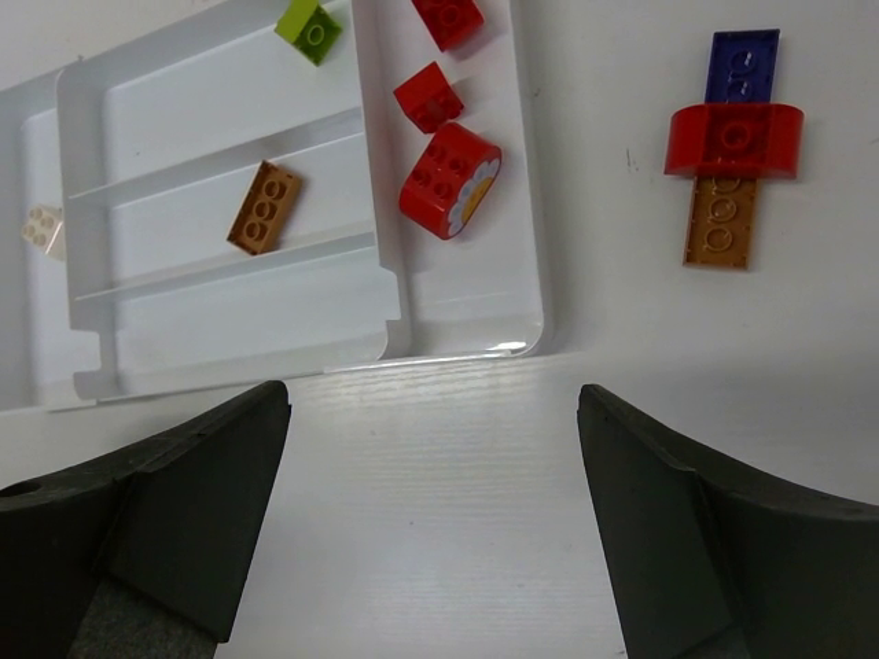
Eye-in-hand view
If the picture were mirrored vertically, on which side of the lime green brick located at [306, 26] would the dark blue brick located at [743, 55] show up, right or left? Right.
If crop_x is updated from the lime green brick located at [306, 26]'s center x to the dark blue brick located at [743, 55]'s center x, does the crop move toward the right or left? Right.
